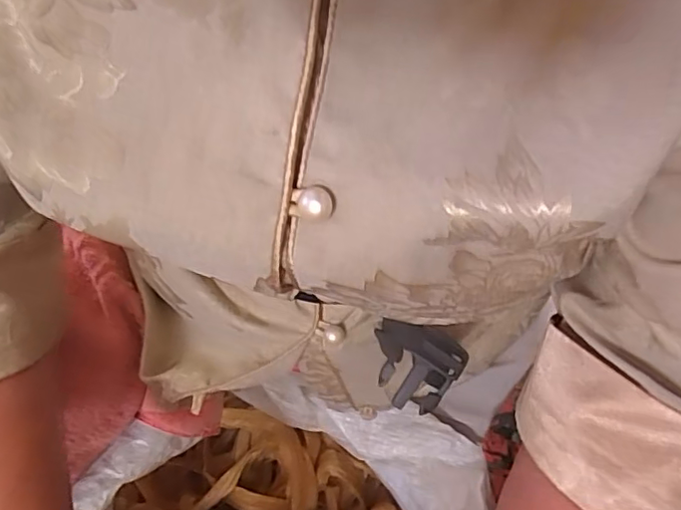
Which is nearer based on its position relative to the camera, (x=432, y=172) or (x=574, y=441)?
(x=432, y=172)

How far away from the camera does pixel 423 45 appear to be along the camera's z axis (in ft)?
0.593

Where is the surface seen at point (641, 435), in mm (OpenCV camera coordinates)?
(131, 79, 261)

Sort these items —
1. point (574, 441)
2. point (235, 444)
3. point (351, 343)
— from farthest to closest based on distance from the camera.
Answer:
point (235, 444) → point (351, 343) → point (574, 441)

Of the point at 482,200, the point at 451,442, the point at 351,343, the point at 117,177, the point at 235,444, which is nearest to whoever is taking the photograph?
the point at 482,200

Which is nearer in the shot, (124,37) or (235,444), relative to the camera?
(124,37)

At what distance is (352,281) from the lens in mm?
203

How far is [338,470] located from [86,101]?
380mm

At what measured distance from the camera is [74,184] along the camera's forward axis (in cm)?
20.2

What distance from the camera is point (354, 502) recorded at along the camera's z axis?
0.531m

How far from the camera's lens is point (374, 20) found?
0.592 feet

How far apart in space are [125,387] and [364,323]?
18.2 cm

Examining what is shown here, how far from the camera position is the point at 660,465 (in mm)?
256

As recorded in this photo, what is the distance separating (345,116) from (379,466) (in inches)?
13.09

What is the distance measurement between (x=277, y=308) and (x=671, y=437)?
0.200 metres

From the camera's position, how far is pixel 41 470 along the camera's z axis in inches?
11.19

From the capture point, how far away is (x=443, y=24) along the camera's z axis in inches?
6.91

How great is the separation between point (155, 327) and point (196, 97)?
236mm

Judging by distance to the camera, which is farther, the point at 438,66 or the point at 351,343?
the point at 351,343

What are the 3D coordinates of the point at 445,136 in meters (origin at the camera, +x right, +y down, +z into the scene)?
(0.033, -0.037, 0.185)

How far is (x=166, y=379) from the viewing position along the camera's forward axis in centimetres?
37.2

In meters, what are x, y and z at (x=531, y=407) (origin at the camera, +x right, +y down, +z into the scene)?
(0.101, 0.081, 0.311)

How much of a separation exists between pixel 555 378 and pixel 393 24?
20.4cm
